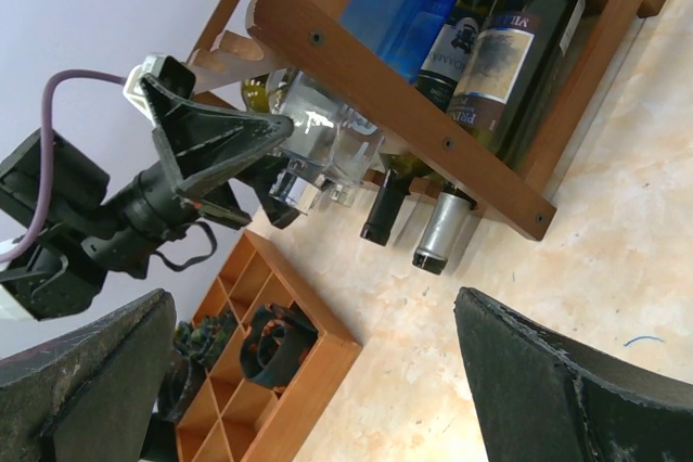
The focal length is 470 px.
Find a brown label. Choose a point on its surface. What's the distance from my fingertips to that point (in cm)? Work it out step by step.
Where the fingertips would meet: at (315, 297), depth ≈ 14.9 cm
Brown label: at (504, 40), depth ≈ 37.5 cm
Forward = object depth - fingertip depth = 37.5 - 14.9 = 22.6 cm
Right of the fingertips ≈ 14.6 cm
Down from the fingertips ≈ -17.5 cm
Straight-line distance = √(forward² + right² + down²) = √(22.6² + 14.6² + (-17.5)²) = 32.1 cm
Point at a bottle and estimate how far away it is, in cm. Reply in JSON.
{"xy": [450, 53], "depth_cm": 44.9}
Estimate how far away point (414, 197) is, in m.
0.487
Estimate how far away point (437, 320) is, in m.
0.413
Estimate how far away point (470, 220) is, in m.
0.433
